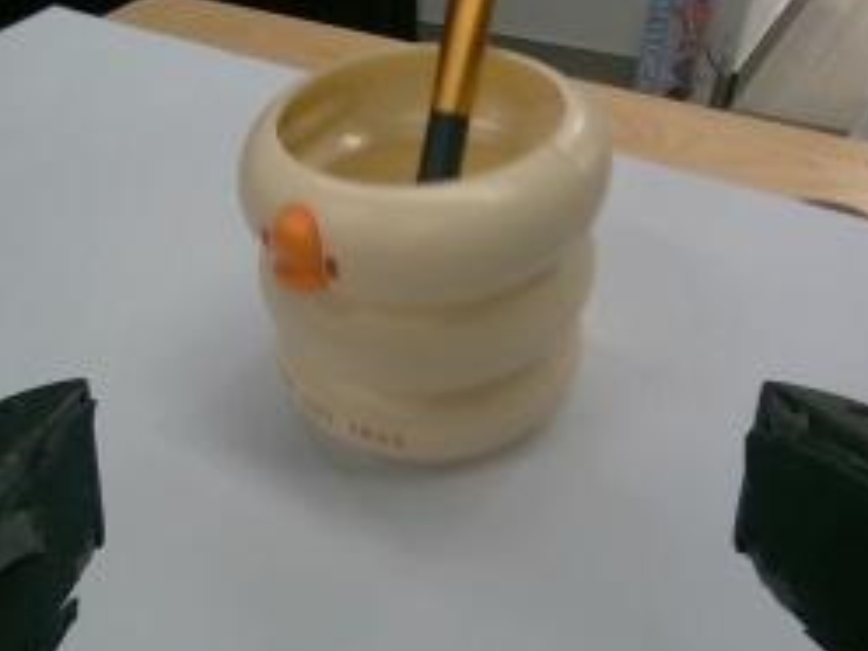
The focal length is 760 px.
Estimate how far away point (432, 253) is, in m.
0.179
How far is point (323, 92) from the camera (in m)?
0.232
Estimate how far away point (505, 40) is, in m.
1.731
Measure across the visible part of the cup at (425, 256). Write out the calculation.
Actual size ≈ 12.6 cm
Opposite edges: (425, 47), (425, 460)
Size in the image = 460 - 47 = 413 px
